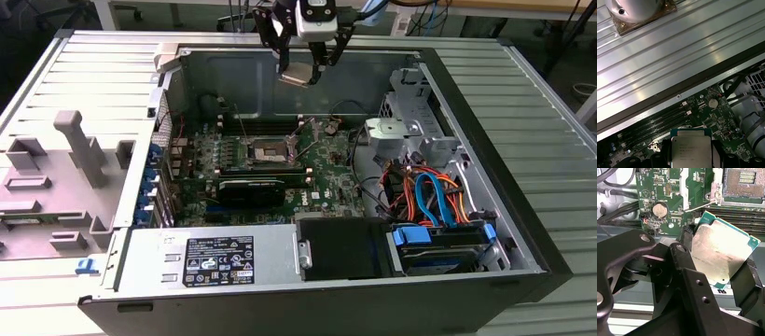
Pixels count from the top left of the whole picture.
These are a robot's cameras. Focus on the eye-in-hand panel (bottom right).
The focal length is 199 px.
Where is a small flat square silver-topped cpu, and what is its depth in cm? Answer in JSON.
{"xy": [719, 250], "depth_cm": 14.4}
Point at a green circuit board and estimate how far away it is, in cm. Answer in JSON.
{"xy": [663, 188], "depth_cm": 26.1}
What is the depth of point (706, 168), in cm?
24.6
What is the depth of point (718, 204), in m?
0.269
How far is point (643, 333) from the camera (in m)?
0.064
